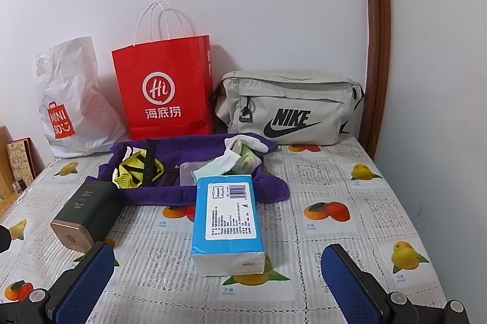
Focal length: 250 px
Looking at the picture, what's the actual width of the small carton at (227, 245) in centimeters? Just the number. 8.6
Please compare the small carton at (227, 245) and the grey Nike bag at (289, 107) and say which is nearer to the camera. small carton
